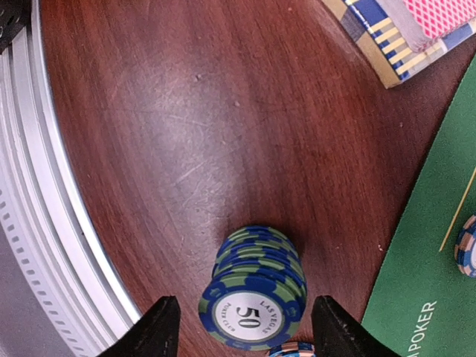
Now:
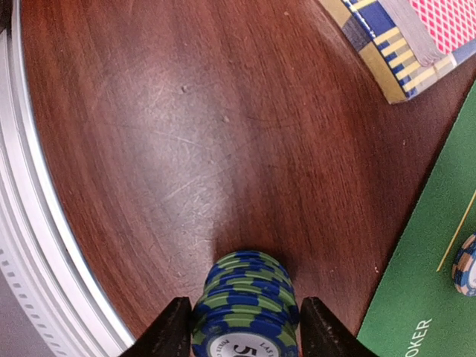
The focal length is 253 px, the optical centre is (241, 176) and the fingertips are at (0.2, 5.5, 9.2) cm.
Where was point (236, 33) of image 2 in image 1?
[245, 27]
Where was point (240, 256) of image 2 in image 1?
[250, 230]
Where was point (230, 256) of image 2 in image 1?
[241, 231]
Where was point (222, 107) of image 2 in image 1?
[233, 93]
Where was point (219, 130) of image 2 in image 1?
[230, 114]
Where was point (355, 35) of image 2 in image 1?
[351, 26]
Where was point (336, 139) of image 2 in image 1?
[338, 121]
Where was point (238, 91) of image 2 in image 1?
[247, 79]
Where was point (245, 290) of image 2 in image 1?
[254, 256]
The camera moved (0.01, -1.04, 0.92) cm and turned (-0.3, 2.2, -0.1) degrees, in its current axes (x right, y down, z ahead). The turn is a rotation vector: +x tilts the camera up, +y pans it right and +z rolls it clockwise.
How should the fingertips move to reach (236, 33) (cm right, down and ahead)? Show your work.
In image 1: (245, 27)
Lens distortion: too large to triangulate
Depth by eye ≈ 9.9 cm
Right of the camera ≈ -0.2 cm
Down from the camera ≈ -6.2 cm
Offset = (right, down, depth) - fingertips = (-0.2, -6.2, 9.9) - (0.2, 5.5, 9.2) = (-0.4, -11.7, 0.7) cm
If I closed now, would that point be between the fingertips? no
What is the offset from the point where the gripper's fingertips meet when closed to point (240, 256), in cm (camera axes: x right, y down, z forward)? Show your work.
In image 1: (250, 230)
Lens distortion: too large to triangulate
Depth by eye ≈ 10.3 cm
Right of the camera = (x - centre x) * depth / focal length = (240 - 241) * 10.3 / 253 = 0.0 cm
Down from the camera = (y - centre y) * depth / focal length = (256 - 176) * 10.3 / 253 = 3.3 cm
Offset = (right, down, depth) - fingertips = (0.0, 3.3, 10.3) - (0.2, 5.5, 9.2) = (-0.2, -2.2, 1.1) cm
If I closed now, would that point be between the fingertips? no
